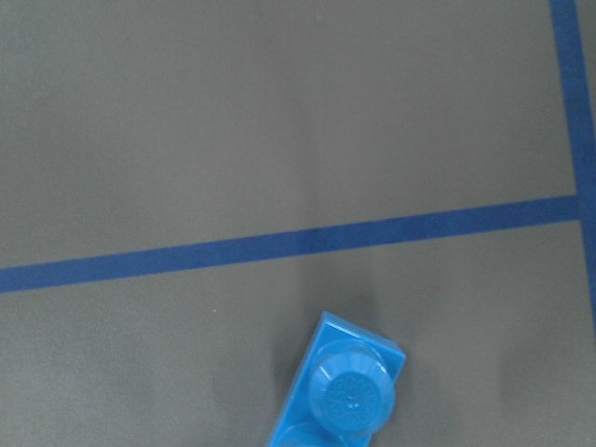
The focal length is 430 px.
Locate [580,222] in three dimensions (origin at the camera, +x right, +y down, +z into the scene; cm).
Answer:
(11.1, -0.2, 16.9)

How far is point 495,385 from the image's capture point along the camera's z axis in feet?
0.561

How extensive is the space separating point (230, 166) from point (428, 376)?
0.380 feet

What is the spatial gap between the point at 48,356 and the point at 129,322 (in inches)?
1.48

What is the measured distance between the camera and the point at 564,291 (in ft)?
0.556

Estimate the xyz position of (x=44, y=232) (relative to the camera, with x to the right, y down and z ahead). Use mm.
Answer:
(-106, 3, 180)

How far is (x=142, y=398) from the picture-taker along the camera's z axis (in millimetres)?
178

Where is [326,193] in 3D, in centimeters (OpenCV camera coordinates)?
(1.1, -1.3, 17.4)

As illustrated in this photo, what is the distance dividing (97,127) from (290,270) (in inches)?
3.90

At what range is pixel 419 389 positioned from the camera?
0.172m

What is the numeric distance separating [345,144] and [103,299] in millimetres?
117

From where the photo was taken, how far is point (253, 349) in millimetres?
176

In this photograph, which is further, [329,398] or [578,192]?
[578,192]

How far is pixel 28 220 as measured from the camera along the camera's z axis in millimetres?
180

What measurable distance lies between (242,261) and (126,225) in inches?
1.98

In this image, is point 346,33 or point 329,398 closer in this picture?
point 329,398

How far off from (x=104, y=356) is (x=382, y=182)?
13.4cm

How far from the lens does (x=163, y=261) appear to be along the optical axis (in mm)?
177

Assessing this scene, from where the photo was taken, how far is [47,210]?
0.180 m

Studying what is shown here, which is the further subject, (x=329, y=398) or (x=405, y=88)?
(x=405, y=88)

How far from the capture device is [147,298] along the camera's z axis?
7.00 inches
